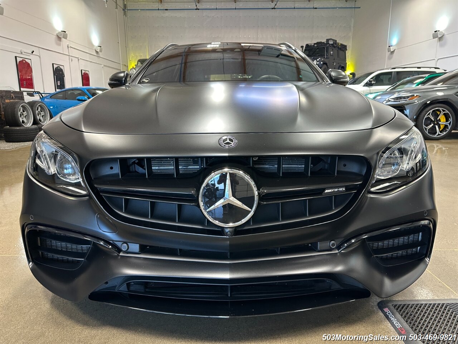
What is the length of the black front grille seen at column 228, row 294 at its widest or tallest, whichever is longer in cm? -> 123 centimetres
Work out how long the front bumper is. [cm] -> 174 centimetres
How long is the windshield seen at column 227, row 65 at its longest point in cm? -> 127 centimetres
